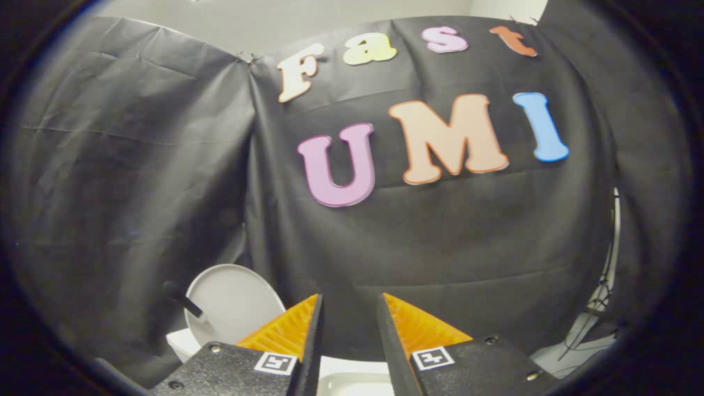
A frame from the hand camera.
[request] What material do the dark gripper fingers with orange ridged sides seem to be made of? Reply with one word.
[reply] Plastic
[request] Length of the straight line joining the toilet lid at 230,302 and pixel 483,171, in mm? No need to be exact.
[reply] approx. 841 mm
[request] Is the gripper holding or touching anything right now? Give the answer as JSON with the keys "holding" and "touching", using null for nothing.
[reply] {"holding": null, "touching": null}
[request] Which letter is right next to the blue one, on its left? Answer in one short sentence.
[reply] The orange letter M is just to the left of the blue letter.
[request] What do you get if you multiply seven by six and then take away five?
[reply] Thirty-seven
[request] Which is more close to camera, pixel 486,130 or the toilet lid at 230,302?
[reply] the toilet lid at 230,302
